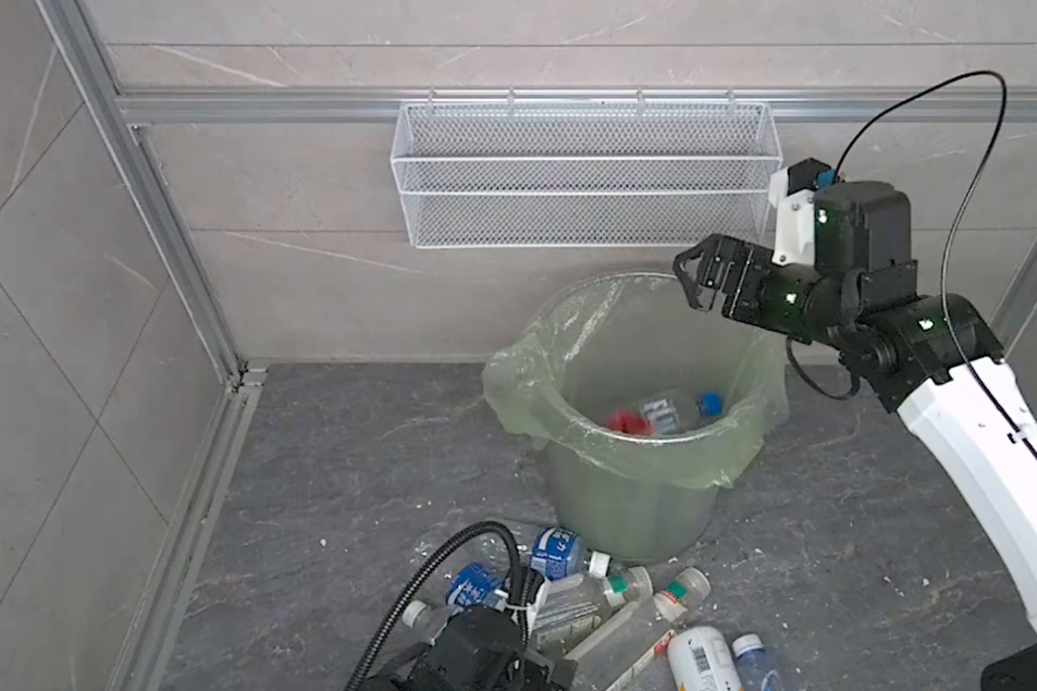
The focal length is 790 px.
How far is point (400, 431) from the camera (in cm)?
115.2
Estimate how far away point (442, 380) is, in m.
1.21
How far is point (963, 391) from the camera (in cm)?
52.4
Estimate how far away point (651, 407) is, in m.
0.95
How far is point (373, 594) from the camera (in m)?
0.98
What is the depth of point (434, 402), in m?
1.19
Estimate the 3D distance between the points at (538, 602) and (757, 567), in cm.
36.1
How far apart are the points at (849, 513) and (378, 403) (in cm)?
68.7
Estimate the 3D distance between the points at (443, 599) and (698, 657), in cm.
30.2
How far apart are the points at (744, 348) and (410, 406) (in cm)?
52.4
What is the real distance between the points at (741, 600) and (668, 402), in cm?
26.2
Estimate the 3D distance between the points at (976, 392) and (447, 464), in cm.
74.1
